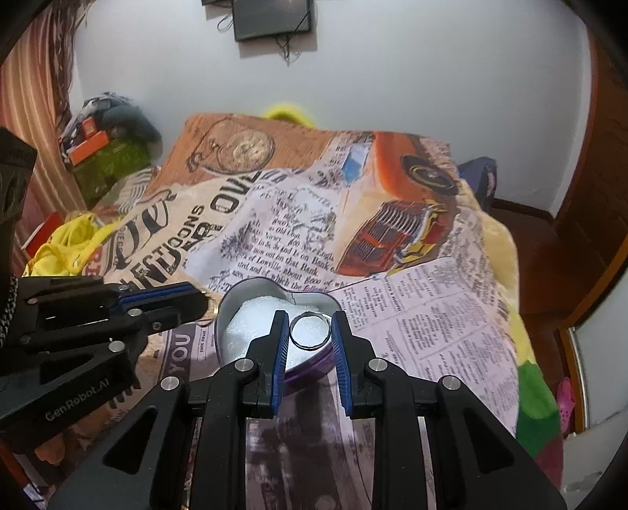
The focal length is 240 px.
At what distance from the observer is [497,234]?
325mm

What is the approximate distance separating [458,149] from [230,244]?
1441 mm

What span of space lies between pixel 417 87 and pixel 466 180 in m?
0.556

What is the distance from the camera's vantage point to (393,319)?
193 millimetres

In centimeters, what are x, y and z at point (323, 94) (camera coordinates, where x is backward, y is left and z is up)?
(-105.6, -8.8, 86.4)

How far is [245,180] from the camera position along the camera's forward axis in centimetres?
32.3

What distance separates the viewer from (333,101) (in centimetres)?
107.5

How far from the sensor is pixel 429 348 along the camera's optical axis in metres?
0.169

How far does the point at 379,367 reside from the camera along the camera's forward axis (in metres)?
0.075

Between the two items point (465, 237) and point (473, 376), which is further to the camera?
point (465, 237)

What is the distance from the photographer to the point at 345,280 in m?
0.233

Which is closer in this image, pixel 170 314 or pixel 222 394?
pixel 222 394

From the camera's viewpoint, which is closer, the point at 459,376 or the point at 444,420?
the point at 444,420

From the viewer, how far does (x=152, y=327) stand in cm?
9.7

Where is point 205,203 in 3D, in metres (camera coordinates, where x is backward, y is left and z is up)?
(-0.306, 0.137, 0.076)

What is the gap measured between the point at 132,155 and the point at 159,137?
0.229 m

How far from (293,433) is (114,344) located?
0.123 m
